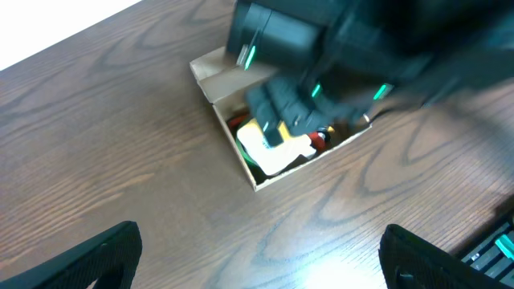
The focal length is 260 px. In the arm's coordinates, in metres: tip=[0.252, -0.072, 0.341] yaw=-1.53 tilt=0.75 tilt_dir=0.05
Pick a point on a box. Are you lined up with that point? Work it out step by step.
Box: pixel (223, 80)
Spot straight below the gripper: (257, 226)
Error right in the picture ≈ -0.060 m
Error up in the picture ≈ 0.232 m
Picture right, in the arm's axes = (cos(yaw), sin(yaw)) = (cos(-1.53), sin(-1.53)) = (0.041, -0.999)
Picture up, in the arm's axes = (-sin(yaw), cos(yaw)) = (0.999, 0.041)
Move = error right * picture right + error up * picture up = -0.060 * (0.041, -0.999) + 0.232 * (0.999, 0.041) = (0.229, 0.069) m
New position = tip + move = (0.252, -0.072) + (0.229, 0.069) = (0.481, -0.003) m
Distance to move = sqrt(0.229^2 + 0.069^2) = 0.239 m
Lined up (within 0.02 m)? 0.239 >= 0.02, so no
